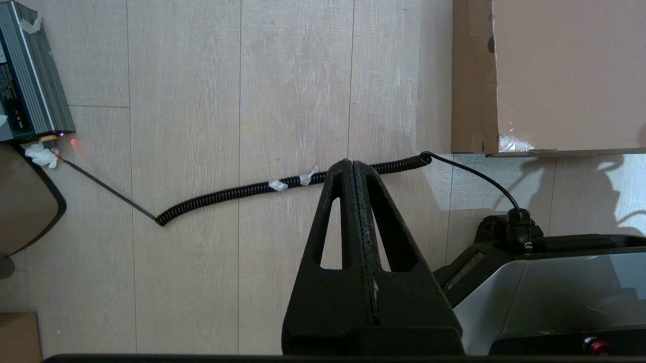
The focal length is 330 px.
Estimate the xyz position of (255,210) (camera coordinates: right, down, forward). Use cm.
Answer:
(-12.9, 4.7, 64.5)

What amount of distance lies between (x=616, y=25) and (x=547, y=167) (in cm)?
25.6

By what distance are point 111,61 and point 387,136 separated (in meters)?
0.532

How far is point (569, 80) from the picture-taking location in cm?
48.4

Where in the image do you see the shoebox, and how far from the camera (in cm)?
(555,75), 48.2 cm

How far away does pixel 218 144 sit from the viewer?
62.9 cm

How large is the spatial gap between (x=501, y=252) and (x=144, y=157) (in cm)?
62.1

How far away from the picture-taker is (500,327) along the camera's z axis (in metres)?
0.400

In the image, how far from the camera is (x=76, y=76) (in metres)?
0.604

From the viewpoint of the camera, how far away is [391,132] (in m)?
0.636

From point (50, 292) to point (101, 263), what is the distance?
0.122m

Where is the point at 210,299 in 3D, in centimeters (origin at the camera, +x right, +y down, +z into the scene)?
(-22.3, 22.8, 66.4)

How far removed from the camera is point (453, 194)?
647mm

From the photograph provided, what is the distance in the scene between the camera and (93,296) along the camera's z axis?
0.661 meters

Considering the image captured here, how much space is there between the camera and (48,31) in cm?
59.1
